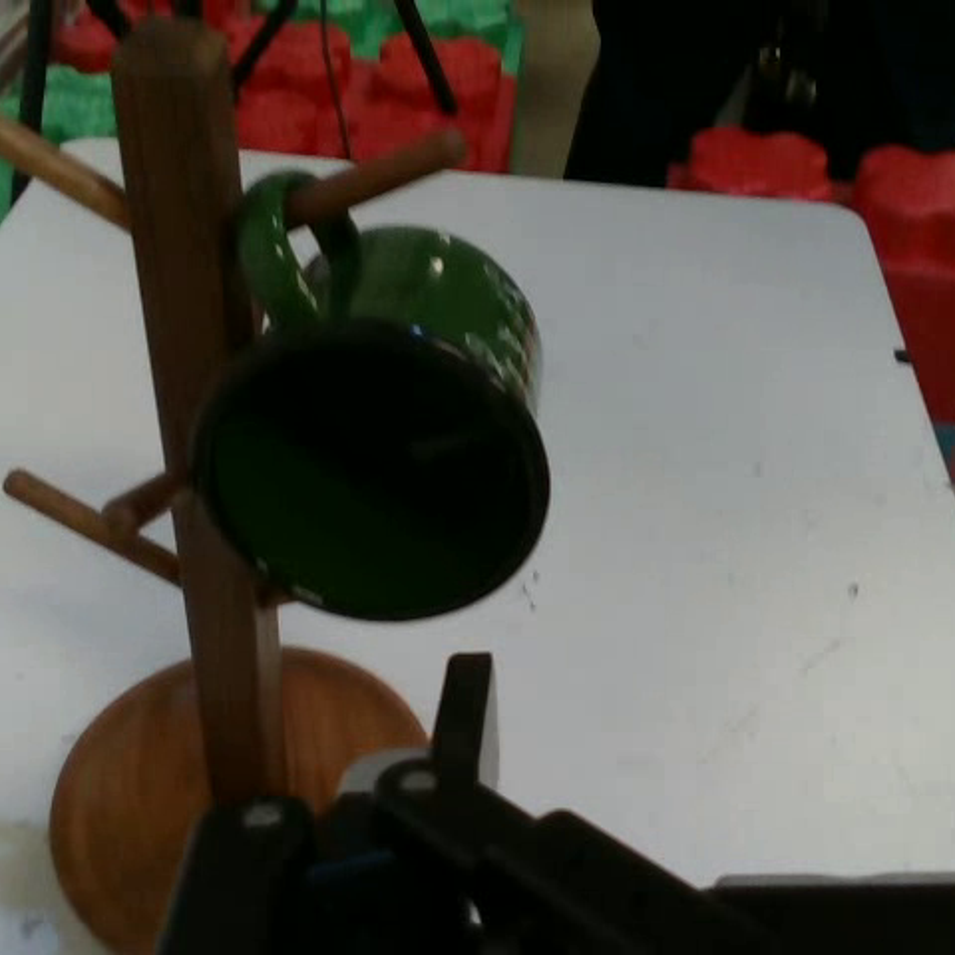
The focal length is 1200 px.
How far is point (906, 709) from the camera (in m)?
0.551
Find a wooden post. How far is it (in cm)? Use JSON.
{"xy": [172, 90], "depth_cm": 26.3}
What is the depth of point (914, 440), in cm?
70.2
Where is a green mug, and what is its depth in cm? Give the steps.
Location: (371, 468)
Endpoints: (343, 613), (419, 228)
Apparent size = √((419 − 343)² + (613 − 228)²) = 392 px
Physical size ≈ 10.5 cm
Depth = focal length × physical size / apparent size = 1200 × 10.5 / 392 = 32.1 cm
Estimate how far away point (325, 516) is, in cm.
33.9
